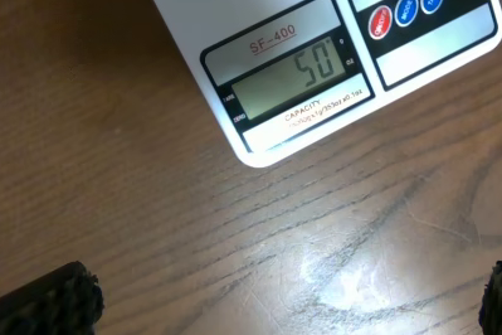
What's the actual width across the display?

17 millimetres

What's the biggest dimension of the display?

51 millimetres

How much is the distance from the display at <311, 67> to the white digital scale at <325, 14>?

25 millimetres

